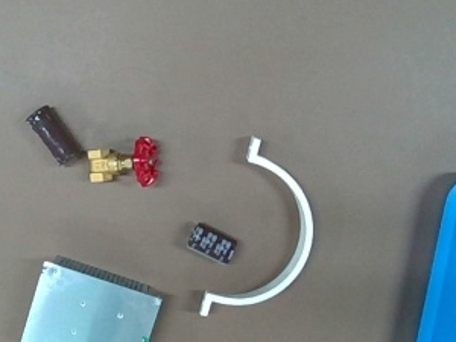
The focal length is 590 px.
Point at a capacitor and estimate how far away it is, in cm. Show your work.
Location: (53, 134)
Edges: (37, 110), (75, 162)
Size in the image = √((75 − 37)² + (162 − 110)²) = 64 px
Real size ≈ 6.7 cm
Depth = focal length × real size / size in the image = 590 × 6.7 / 64 = 61.8 cm
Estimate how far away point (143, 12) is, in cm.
62.3
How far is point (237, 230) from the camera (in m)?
0.643
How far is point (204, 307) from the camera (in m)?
0.630
